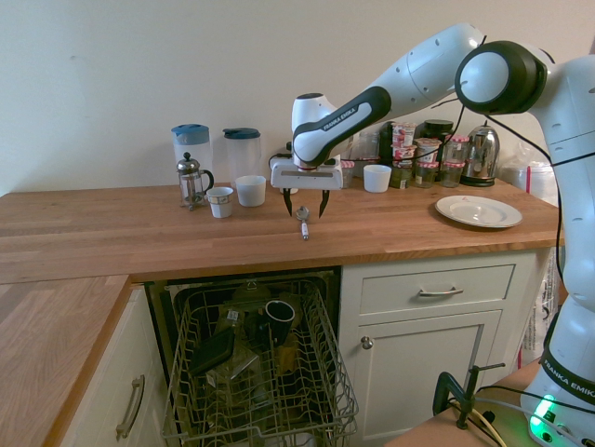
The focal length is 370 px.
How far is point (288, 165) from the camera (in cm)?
100.1
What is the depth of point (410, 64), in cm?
66.4
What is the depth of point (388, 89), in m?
0.695
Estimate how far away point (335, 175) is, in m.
1.004
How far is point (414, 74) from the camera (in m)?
0.661
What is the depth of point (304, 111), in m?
0.893
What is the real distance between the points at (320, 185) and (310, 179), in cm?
3.4
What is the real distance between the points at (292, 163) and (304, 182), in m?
0.065
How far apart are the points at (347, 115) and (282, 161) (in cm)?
30.8
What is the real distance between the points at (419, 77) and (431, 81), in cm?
2.2
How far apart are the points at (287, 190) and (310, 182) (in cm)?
7.4
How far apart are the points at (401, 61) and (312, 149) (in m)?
0.243
